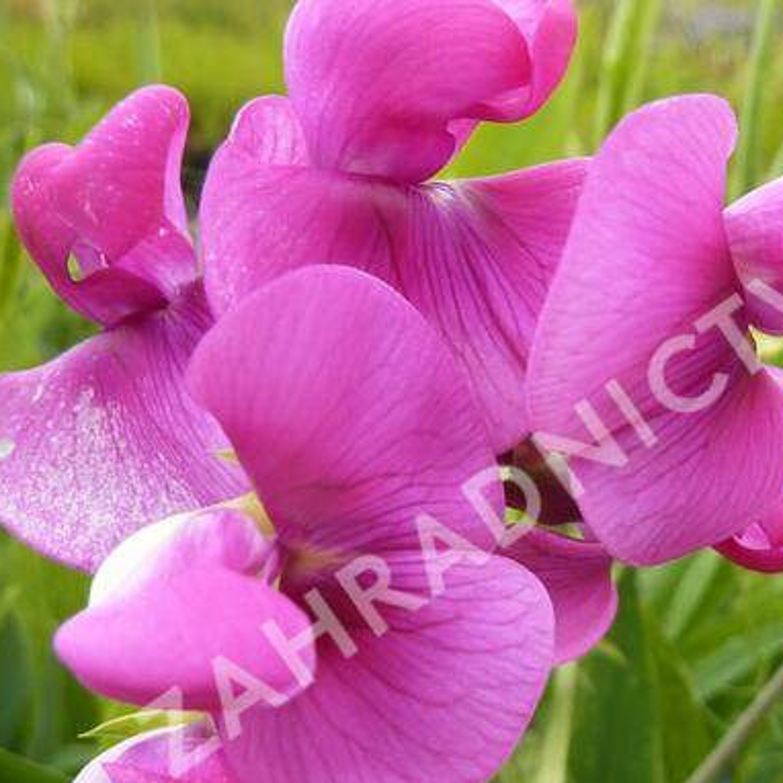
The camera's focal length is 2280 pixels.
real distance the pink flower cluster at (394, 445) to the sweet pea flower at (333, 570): 0.9 cm
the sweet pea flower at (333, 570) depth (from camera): 12.2 cm
